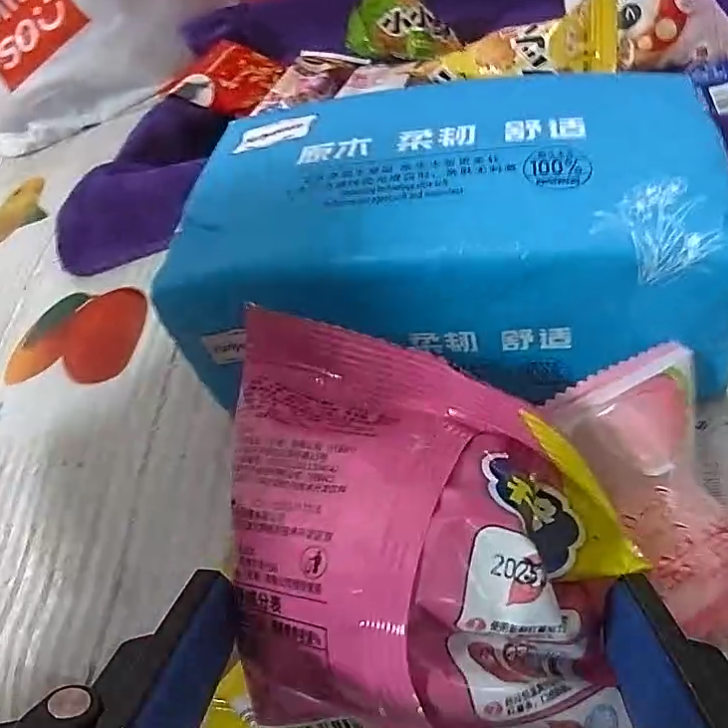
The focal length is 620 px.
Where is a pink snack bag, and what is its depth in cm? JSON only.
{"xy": [416, 537], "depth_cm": 9.9}
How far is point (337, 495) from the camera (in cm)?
10.6
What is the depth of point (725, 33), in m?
0.216
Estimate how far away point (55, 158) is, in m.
0.350
